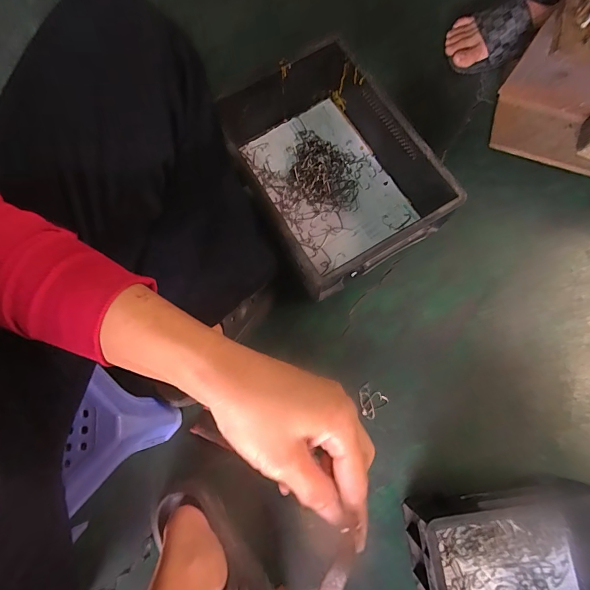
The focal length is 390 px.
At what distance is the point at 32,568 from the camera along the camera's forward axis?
522mm

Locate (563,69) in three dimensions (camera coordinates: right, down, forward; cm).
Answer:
(43.9, -36.9, 64.6)

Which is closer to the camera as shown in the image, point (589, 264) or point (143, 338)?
point (143, 338)

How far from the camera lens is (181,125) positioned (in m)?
0.338

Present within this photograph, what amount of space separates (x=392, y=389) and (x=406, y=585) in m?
0.261

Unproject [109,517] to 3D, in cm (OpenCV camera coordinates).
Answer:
(-26.1, 31.3, 55.4)

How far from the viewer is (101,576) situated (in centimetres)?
53.1

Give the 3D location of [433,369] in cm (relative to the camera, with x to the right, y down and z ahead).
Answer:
(21.5, 11.6, 60.9)

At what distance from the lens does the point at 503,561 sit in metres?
0.551

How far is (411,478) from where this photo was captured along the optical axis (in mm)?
565

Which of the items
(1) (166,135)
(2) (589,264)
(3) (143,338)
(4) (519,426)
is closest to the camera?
(3) (143,338)

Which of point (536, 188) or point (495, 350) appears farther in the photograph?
point (536, 188)

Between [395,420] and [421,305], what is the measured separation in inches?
7.19

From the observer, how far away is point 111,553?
1.779 ft

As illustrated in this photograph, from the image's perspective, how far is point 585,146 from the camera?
0.671 meters

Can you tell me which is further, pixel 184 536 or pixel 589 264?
pixel 589 264

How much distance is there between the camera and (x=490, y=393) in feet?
1.939

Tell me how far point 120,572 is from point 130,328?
0.500 metres

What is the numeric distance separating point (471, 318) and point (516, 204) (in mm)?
232

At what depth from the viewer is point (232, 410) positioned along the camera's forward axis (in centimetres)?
20.1

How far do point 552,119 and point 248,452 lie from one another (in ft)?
2.652

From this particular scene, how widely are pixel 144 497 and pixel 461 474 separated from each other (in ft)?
1.487

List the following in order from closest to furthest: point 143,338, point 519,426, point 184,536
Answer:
1. point 143,338
2. point 184,536
3. point 519,426
